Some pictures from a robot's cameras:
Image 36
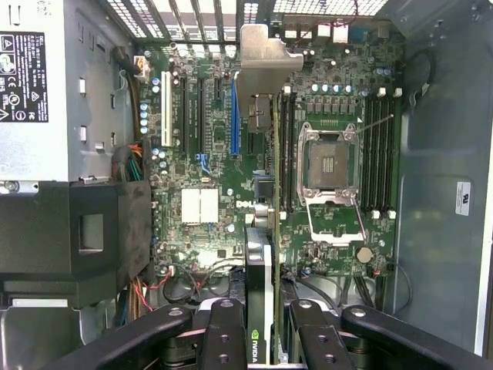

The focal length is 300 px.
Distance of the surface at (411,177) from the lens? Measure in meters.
0.356 m
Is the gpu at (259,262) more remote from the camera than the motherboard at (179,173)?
no
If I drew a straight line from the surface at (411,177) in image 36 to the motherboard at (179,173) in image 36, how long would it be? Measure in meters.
0.278 m
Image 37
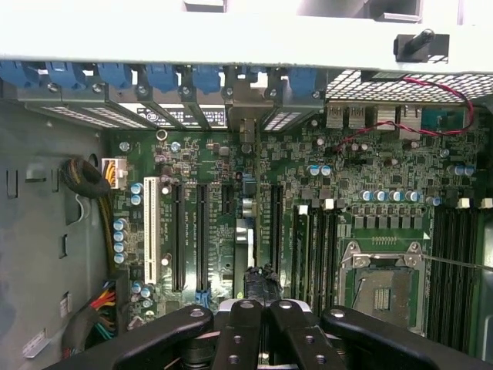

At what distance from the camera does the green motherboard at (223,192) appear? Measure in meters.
0.252 m
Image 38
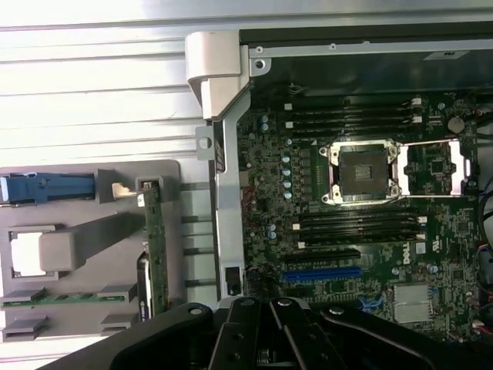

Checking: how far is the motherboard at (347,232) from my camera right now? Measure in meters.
0.357 m
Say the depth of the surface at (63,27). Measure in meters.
0.360 m
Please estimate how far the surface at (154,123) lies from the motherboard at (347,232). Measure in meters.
0.264 m
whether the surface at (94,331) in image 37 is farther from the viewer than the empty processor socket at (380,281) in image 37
no
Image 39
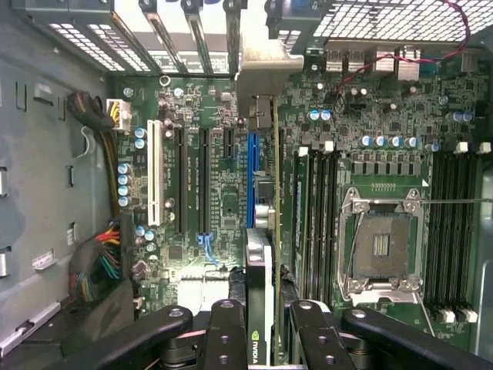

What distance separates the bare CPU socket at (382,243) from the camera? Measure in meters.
0.269 m
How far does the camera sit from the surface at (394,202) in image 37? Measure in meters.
0.259 m
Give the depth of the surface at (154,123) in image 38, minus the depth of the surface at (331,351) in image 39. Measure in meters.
0.289 m
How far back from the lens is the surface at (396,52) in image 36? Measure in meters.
0.369 m
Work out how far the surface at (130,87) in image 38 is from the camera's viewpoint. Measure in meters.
0.364 m
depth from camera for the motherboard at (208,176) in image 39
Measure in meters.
0.259 m
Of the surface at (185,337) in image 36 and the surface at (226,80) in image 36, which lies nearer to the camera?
the surface at (185,337) in image 36
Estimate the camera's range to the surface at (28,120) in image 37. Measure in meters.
0.158 m
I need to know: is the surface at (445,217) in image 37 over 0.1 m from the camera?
yes
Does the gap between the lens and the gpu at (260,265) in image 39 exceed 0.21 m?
no
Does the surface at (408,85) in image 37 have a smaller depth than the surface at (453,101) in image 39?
yes
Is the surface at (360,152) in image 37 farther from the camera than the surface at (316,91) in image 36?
no
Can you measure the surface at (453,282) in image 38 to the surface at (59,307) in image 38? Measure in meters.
0.479 m
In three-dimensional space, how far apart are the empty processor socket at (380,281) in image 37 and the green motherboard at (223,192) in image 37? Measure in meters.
0.157 m
